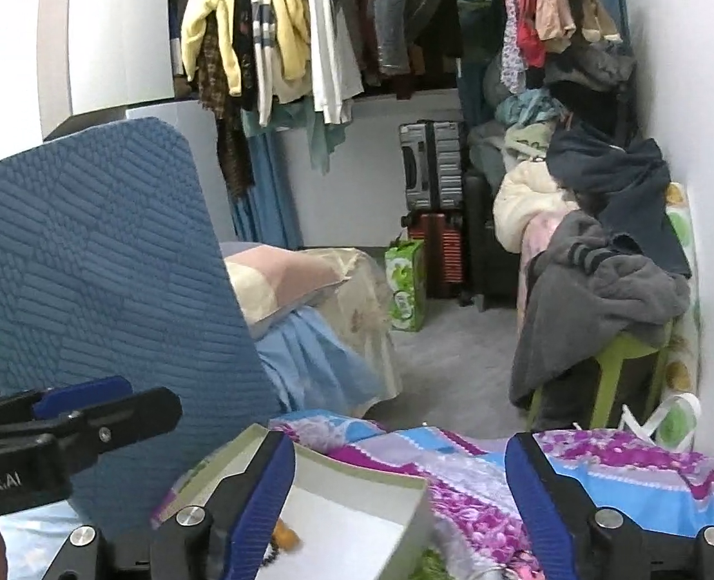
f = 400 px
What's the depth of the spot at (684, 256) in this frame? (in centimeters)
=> ~72.0 cm
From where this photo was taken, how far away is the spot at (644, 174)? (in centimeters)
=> ~84.1 cm
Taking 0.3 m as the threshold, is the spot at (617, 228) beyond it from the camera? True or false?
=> true
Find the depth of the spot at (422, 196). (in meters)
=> ~1.669 m
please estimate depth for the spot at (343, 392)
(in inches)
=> ~30.4 in
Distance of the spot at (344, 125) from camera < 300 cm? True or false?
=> true
